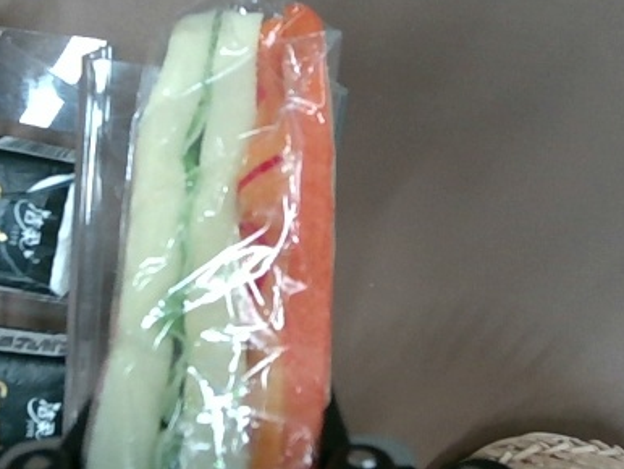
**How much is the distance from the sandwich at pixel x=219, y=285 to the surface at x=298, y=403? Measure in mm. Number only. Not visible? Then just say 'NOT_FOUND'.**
29

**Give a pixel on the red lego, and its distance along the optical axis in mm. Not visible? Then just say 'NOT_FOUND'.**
NOT_FOUND

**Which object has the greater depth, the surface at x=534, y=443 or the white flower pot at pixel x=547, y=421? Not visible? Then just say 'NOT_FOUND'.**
NOT_FOUND

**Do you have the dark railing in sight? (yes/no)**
no

